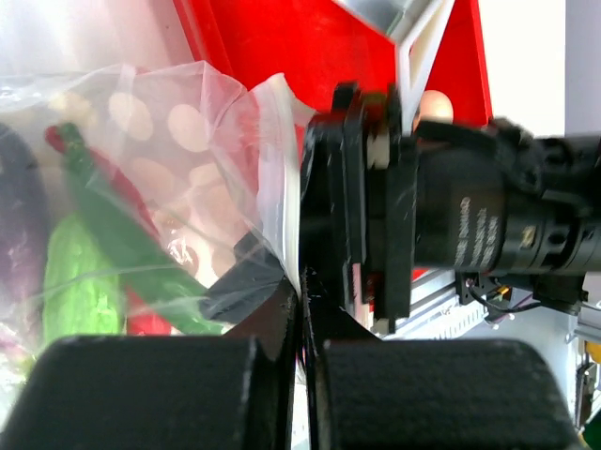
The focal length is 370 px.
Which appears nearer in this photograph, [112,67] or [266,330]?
[266,330]

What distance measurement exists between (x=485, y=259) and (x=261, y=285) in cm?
9.3

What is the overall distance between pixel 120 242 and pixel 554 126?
0.692 m

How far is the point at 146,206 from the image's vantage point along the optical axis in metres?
0.278

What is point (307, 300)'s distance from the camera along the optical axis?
10.7cm

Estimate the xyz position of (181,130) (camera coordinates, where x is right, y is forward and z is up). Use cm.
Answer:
(-9.2, 28.3, 7.1)

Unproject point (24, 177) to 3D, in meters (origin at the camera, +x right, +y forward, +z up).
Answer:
(-0.180, 0.237, 0.030)

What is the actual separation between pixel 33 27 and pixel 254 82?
156mm

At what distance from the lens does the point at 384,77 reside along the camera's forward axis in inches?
15.71

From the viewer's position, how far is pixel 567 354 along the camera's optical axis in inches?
30.80

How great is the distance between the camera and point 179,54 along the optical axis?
0.931 ft

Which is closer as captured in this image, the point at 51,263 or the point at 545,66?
the point at 51,263

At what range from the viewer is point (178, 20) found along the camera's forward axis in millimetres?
281

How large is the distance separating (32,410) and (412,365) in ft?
0.112

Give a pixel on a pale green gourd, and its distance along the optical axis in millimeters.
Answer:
[80,291], 250 millimeters

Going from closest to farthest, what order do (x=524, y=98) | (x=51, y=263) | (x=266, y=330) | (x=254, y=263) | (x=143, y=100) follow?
(x=266, y=330), (x=254, y=263), (x=51, y=263), (x=143, y=100), (x=524, y=98)

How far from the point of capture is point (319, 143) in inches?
4.95

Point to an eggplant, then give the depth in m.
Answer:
(21,225), 0.238 m

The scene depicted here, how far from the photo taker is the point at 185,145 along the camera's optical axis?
285mm
